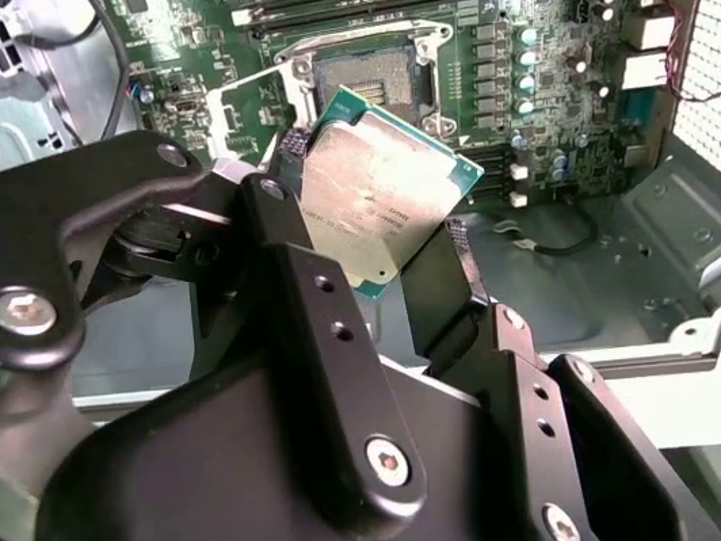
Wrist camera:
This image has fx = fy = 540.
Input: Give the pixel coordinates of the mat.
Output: Not in view
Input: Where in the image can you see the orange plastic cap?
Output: Orange plastic cap not visible
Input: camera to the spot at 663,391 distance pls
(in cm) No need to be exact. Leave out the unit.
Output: 26
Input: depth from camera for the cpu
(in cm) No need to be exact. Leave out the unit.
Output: 15
